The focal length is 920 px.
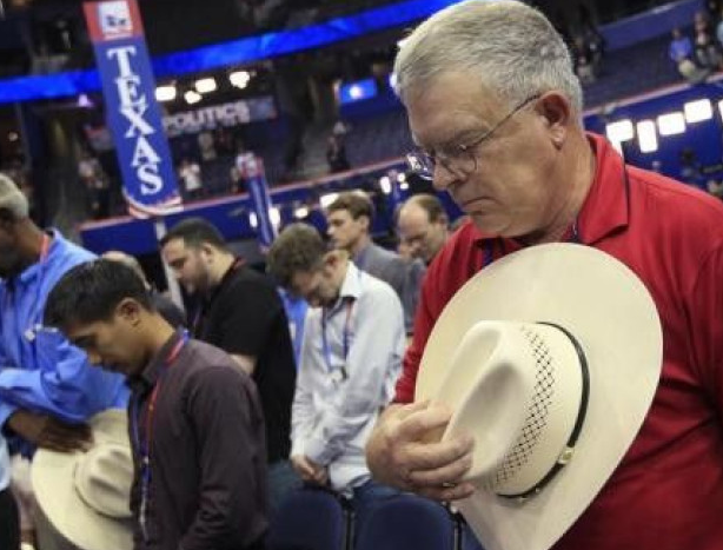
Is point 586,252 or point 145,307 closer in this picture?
point 586,252

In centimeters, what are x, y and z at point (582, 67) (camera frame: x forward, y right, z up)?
(2200, 531, 499)

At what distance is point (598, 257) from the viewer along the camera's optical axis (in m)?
1.20

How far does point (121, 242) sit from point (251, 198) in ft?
18.1

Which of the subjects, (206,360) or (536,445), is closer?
(536,445)

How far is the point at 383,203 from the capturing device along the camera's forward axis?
61.0ft

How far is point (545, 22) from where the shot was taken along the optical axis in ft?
4.16

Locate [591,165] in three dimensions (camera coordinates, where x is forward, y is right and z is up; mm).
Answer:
(1328, 334, 159)

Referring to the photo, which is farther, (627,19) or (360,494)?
(627,19)

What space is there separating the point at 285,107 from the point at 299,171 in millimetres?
3711

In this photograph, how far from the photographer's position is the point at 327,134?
91.9 ft

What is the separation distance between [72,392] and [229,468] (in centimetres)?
65

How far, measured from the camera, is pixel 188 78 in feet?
96.9

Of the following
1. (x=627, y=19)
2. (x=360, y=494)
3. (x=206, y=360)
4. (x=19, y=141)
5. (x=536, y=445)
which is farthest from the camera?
(x=19, y=141)

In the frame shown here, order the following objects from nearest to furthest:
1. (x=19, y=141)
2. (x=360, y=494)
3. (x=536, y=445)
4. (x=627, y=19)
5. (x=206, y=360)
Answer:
(x=536, y=445), (x=206, y=360), (x=360, y=494), (x=627, y=19), (x=19, y=141)

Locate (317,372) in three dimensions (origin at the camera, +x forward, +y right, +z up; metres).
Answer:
(3.90, -0.19, -0.41)

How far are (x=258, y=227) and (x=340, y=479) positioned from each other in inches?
492

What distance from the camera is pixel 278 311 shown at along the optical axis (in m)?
4.06

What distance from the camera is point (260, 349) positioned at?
401cm

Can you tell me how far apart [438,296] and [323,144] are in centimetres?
2644

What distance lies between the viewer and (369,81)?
27.4m

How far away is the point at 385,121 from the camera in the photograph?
1035 inches

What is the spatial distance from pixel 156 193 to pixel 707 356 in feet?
27.9
